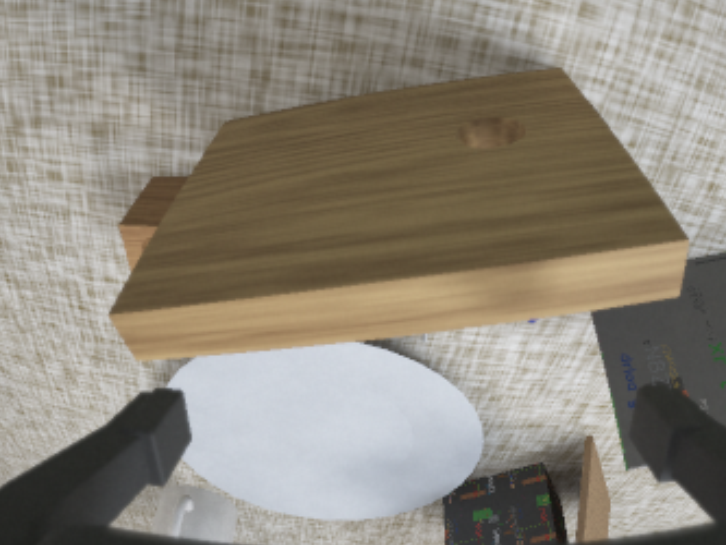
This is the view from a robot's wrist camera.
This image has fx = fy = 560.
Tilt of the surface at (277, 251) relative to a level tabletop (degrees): 90 deg
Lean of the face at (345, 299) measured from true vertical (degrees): 89 deg
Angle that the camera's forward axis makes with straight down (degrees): 39 deg
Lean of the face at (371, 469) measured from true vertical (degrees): 88 deg
